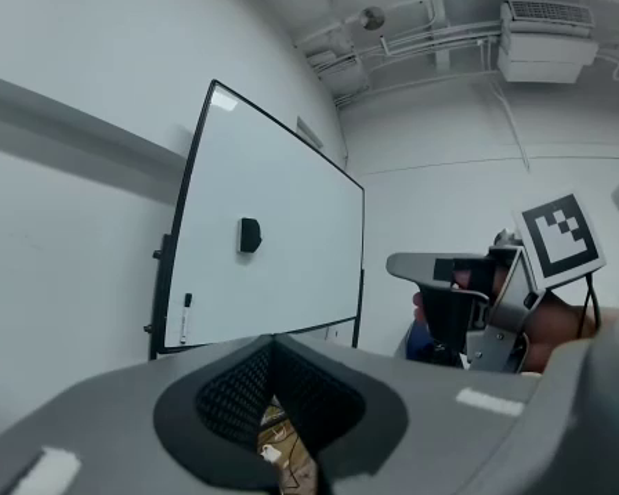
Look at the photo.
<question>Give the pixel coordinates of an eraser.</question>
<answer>(249,237)</answer>
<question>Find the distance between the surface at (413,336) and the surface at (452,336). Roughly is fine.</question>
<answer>roughly 5 feet</answer>
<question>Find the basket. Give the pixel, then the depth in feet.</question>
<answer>I can't see the basket here.</answer>
